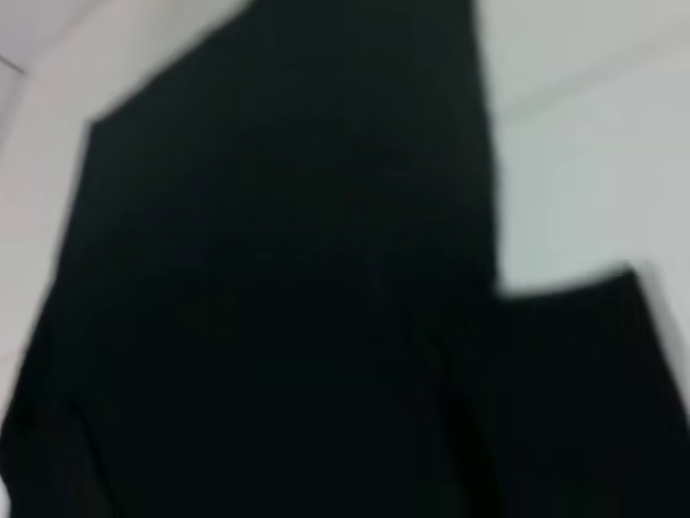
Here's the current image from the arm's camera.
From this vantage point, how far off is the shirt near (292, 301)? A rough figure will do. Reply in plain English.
The shirt near (292, 301) is at a depth of 453 mm.

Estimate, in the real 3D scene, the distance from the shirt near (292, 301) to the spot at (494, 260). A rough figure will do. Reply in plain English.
Taking depth into account, the shirt near (292, 301) and the spot at (494, 260) are 154 mm apart.

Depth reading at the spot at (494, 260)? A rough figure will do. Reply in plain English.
In this image, the depth of the spot at (494, 260) is roughly 360 mm.

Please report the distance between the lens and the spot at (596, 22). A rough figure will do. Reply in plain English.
The estimated depth of the spot at (596, 22) from the camera is 389 mm.

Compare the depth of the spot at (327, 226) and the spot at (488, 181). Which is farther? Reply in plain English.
Between the spot at (488, 181) and the spot at (327, 226), the one that lies farther from the camera is the spot at (327, 226).

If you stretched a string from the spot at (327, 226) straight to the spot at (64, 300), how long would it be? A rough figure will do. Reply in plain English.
The direct distance between the spot at (327, 226) and the spot at (64, 300) works out to 352 mm.

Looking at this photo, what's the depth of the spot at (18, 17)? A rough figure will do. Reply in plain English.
From where the picture was taken, the spot at (18, 17) is about 1001 mm away.

